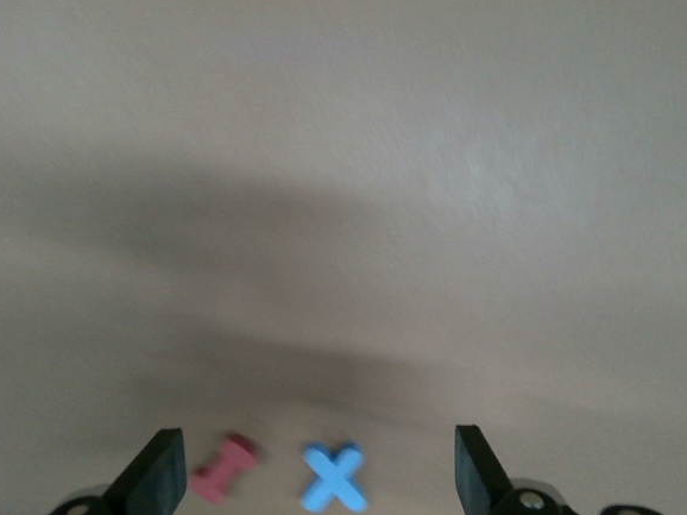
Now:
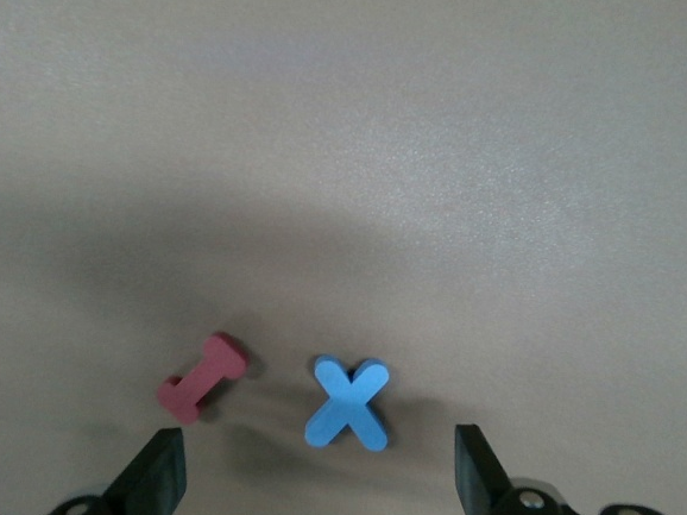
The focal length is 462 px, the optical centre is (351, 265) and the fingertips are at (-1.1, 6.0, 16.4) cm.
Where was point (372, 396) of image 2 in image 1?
[351, 474]
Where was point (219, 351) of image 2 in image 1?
[233, 452]
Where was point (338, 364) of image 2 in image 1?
[323, 452]
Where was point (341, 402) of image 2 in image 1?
[328, 479]
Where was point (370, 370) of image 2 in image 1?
[348, 456]
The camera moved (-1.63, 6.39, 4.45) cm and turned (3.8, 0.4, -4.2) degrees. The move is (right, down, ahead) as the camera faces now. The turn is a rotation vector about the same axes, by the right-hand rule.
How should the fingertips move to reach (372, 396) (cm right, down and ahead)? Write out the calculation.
Match in image 1: (351, 474)
Lens distortion: small
Corrected for the turn = (351, 474) rotated by (-3.8, -0.4, 4.2) degrees = (331, 511)
Shift in y = 511 - 396 = 115 px
Pixels from centre = 511 - 265 = 246 px
Depth = (focal length * move down - pixels from centre * move ahead) / shift = (462 * 6.39 - 246 * 4.45) / 115 = (2952.18 - 1094.7) / 115 = 1857.48 / 115 = 16.2 cm
Right of the camera = (x - centre x) * depth / focal length = (372 - 351) * 16.2 / 462 = 0.7 cm
Down from the camera = (y - centre y) * depth / focal length = (396 - 265) * 16.2 / 462 = 4.6 cm
Offset = (right, down, depth) - fingertips = (0.7, 4.6, 16.2) - (-1.1, 6.0, 16.4) = (1.8, -1.4, -0.2) cm
If I closed now, would that point be between the fingertips? maybe
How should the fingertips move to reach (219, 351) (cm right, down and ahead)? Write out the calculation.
Match in image 1: (233, 452)
Lens distortion: small
Corrected for the turn = (233, 452) rotated by (-3.8, -0.4, 4.2) degrees = (211, 479)
Shift in y = 479 - 351 = 128 px
Pixels from centre = 479 - 265 = 214 px
Depth = (focal length * move down - pixels from centre * move ahead) / shift = (462 * 6.39 - 214 * 4.45) / 128 = (2952.18 - 952.3) / 128 = 1999.88 / 128 = 15.6 cm
Right of the camera = (x - centre x) * depth / focal length = (219 - 351) * 15.6 / 462 = -4.5 cm
Down from the camera = (y - centre y) * depth / focal length = (351 - 265) * 15.6 / 462 = 2.9 cm
Offset = (right, down, depth) - fingertips = (-4.5, 2.9, 15.6) - (-1.1, 6.0, 16.4) = (-3.4, -3.1, -0.8) cm
If I closed now, would that point be between the fingertips? no
